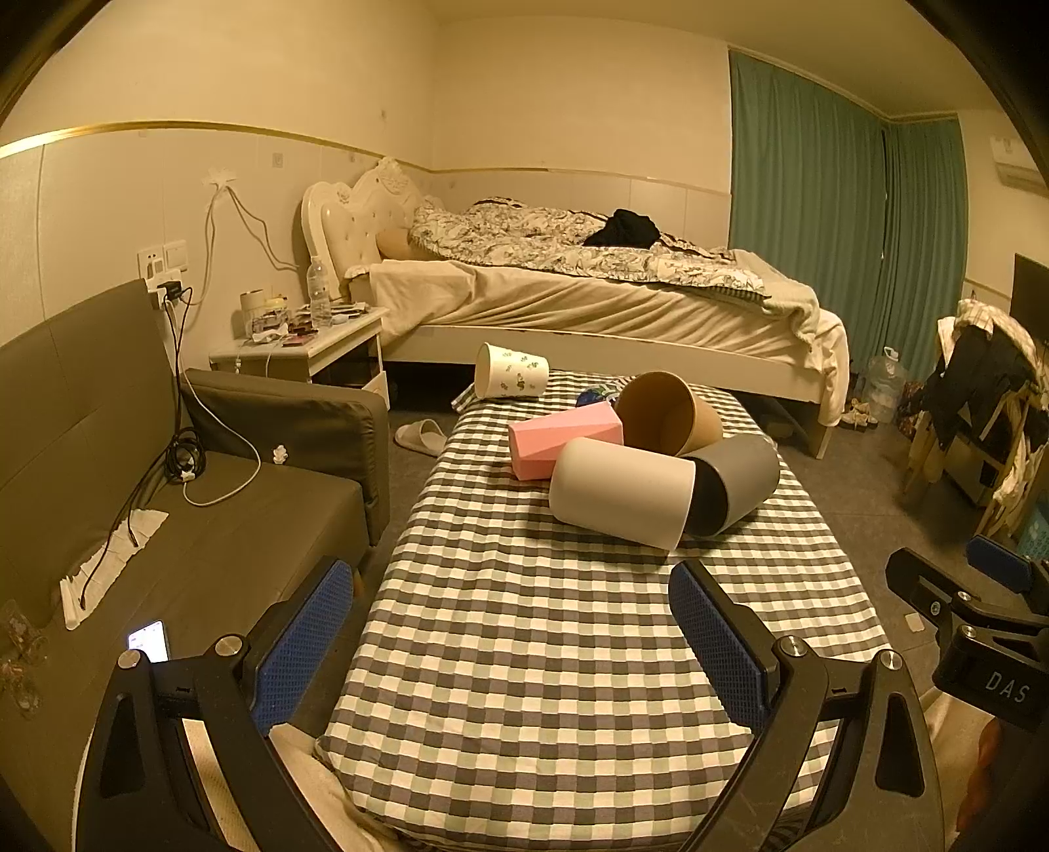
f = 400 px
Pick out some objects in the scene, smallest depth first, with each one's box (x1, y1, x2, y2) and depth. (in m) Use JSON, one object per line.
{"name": "pink box", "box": [509, 402, 623, 480], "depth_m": 0.342}
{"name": "brown trash can", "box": [615, 371, 722, 455], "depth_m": 0.359}
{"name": "white patterned paper bucket", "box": [474, 343, 549, 398], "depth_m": 0.476}
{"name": "white nightstand", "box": [209, 307, 389, 409], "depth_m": 0.966}
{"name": "clear plastic bottle", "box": [307, 257, 332, 329], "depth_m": 1.002}
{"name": "white bed", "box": [302, 159, 848, 457], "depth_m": 1.344}
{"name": "white slipper", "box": [394, 419, 447, 457], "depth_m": 1.367}

